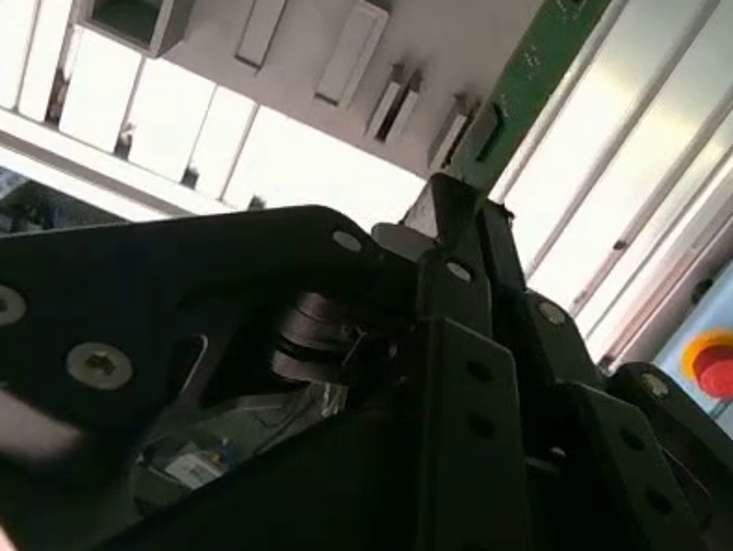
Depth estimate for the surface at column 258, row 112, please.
About 0.398m
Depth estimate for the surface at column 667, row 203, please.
About 0.402m
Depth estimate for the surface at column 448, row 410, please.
About 0.085m
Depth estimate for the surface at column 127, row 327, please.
About 0.083m
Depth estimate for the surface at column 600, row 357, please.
About 0.463m
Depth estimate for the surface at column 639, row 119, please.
About 0.379m
